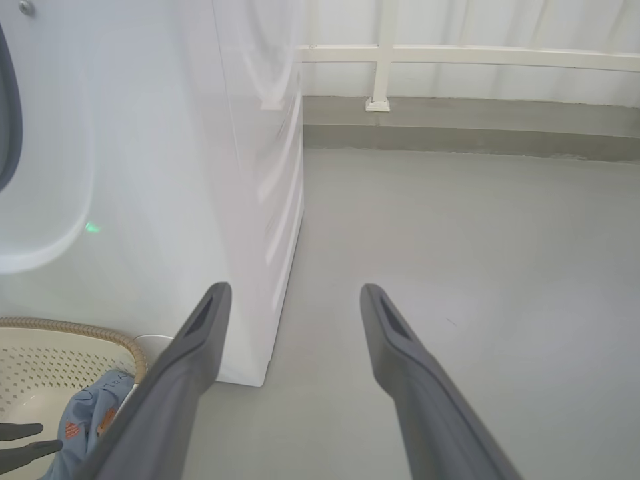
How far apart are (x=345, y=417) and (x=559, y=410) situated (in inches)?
11.33

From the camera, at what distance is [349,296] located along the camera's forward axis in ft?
1.964

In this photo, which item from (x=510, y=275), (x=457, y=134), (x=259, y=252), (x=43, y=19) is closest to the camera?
(x=43, y=19)

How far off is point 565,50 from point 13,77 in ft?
4.180

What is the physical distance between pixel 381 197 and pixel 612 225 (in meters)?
0.506

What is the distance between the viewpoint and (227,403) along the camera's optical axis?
17.18 inches

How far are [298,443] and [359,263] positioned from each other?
1.170 feet

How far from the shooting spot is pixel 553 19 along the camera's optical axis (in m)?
0.984

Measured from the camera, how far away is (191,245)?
10.38 inches

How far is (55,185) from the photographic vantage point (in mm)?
262

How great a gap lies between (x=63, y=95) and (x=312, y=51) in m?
0.955

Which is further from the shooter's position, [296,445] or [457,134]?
[457,134]

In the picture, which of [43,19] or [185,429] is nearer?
[185,429]

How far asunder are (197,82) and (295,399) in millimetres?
407

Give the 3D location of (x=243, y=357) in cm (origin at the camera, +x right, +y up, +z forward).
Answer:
(-9.3, -14.3, 38.1)

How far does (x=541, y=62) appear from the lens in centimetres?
101.9

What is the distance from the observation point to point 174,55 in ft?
0.580

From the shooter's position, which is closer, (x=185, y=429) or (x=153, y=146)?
(x=185, y=429)

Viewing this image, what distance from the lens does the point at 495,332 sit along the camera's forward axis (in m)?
0.546

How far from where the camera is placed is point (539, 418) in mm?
435

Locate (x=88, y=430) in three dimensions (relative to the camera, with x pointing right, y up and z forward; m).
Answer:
(-0.242, -0.199, 0.301)

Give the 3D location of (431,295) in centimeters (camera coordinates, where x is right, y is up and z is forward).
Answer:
(19.8, -10.0, 60.4)

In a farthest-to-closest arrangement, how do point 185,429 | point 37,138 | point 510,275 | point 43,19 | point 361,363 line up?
point 510,275 → point 361,363 → point 37,138 → point 43,19 → point 185,429
